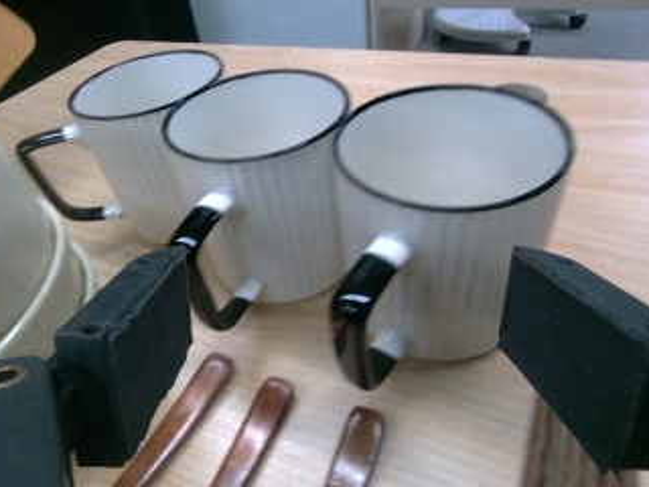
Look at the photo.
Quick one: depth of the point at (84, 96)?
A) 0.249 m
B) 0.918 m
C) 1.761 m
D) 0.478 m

A

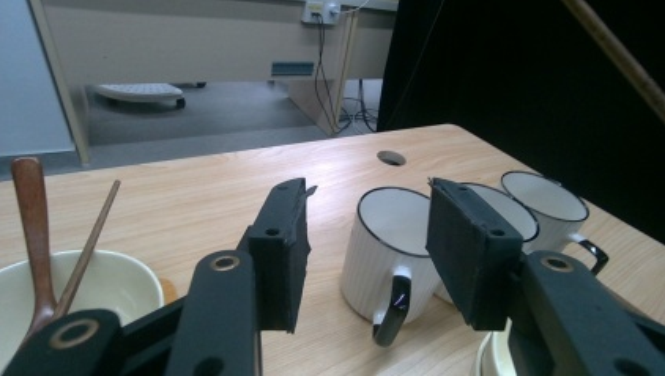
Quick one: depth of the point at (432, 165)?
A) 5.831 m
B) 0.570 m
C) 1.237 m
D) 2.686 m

B

